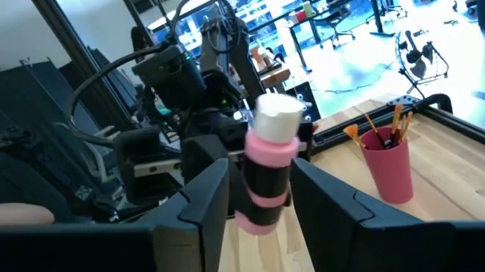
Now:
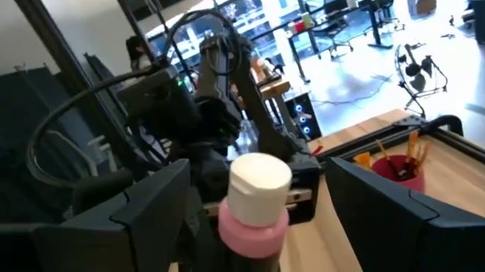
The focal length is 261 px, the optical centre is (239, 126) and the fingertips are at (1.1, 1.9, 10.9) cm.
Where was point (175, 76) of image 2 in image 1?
[184, 52]
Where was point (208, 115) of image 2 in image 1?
[213, 87]
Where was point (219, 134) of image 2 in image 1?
[222, 105]
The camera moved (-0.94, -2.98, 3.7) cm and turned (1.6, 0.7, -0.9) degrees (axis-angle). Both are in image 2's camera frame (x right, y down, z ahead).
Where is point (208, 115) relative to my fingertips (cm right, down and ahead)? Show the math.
Match in image 1: (213, 87)
Lens distortion: small
With the camera's turn undone = (213, 87) rotated by (-1.6, -0.7, 0.9) degrees = (210, 94)
Disparity in y = 94 - 115 = -21 px
Pixels from centre = 94 - 126 = -32 px
Depth = (focal length × move down - pixels from centre × move ahead) / disparity = (261 × (-2.98) - (-32) × 3.7) / (-21) = (-777.78 - (-118.4)) / (-21) = -659.38 / (-21) = 31.4 cm
Right of the camera = (x - centre x) × depth / focal length = (208 - 239) × 31.4 / 261 = -3.7 cm
Down from the camera = (y - centre y) × depth / focal length = (115 - 126) × 31.4 / 261 = -1.3 cm
From the fingertips = (right, down, depth) - fingertips = (-3.7, -1.3, 31.4) - (1.1, 1.9, 10.9) = (-4.8, -3.2, 20.5) cm
Between the fingers? no
